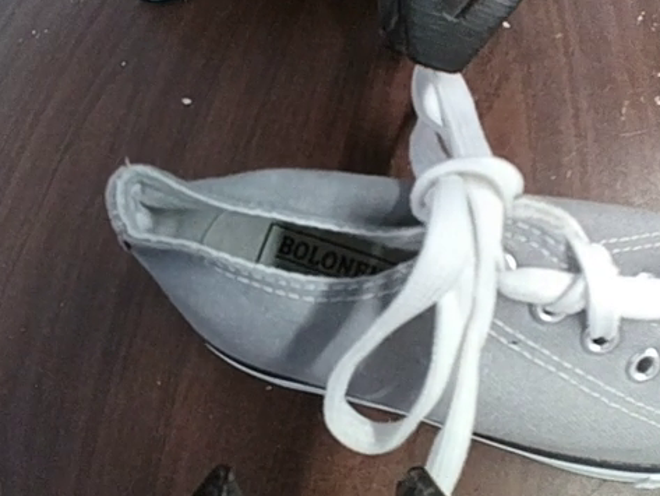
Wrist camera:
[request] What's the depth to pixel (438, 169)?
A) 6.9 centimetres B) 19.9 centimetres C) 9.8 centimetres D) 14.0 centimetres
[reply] C) 9.8 centimetres
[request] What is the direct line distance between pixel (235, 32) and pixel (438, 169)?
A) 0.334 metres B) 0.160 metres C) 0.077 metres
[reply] B) 0.160 metres
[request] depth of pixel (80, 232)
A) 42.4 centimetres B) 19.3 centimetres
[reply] B) 19.3 centimetres
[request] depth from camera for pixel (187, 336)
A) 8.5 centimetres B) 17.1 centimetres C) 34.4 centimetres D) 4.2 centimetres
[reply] B) 17.1 centimetres
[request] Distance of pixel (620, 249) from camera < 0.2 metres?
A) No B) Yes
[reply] B) Yes
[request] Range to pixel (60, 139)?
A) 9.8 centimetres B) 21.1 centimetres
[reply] B) 21.1 centimetres
